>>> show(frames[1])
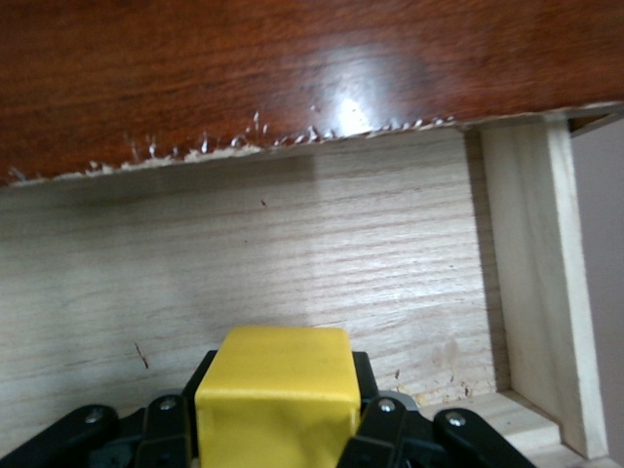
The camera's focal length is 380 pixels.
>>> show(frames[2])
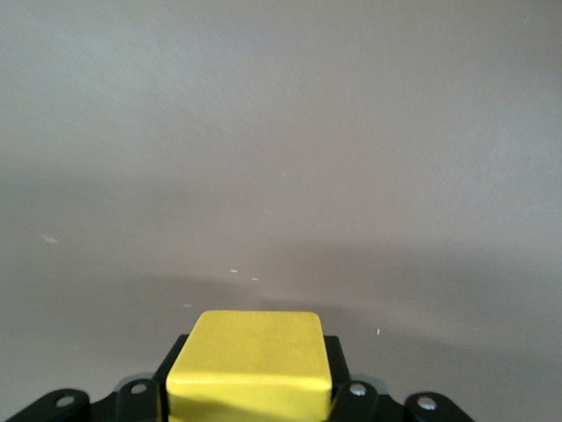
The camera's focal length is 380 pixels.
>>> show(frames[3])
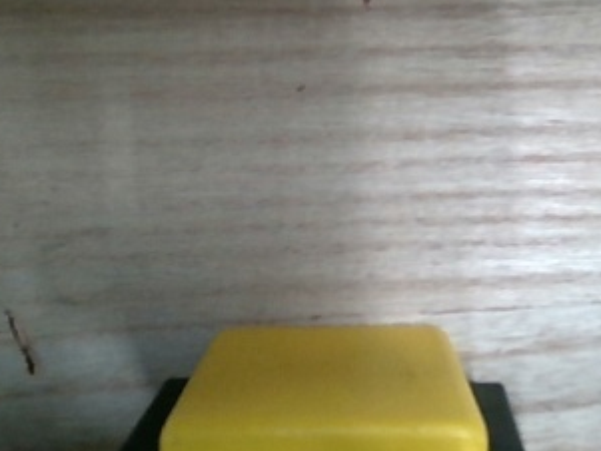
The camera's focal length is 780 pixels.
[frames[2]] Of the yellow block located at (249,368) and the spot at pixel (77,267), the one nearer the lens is the yellow block located at (249,368).
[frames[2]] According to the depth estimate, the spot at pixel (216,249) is 21.6 centimeters from the camera.
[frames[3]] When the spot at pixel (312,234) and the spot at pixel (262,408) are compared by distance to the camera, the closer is the spot at pixel (262,408).
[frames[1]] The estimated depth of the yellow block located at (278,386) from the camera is 10.8 centimeters.
